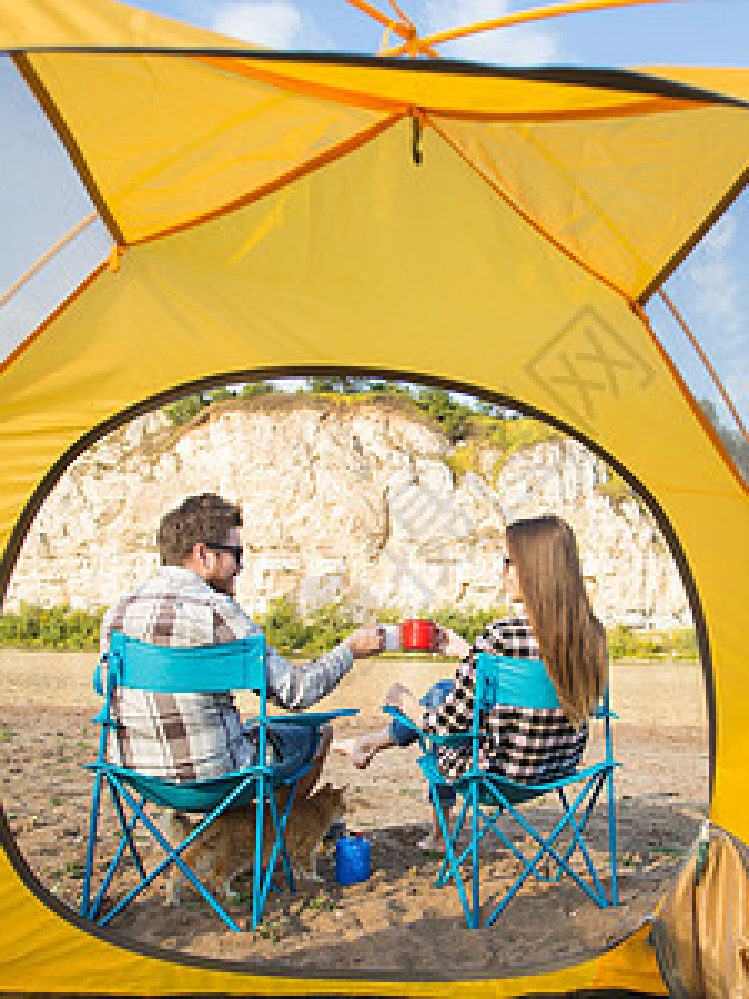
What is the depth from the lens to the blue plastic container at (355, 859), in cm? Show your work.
Edge pixels: (352, 832), (352, 885)
True span across the view ≈ 17.3 cm
Span in the image = 885 - 832 = 53 px
Focal length ≈ 1010 px
Depth = focal length × true span / span in the image = 1010 × 17.3 / 53 = 329.7 cm
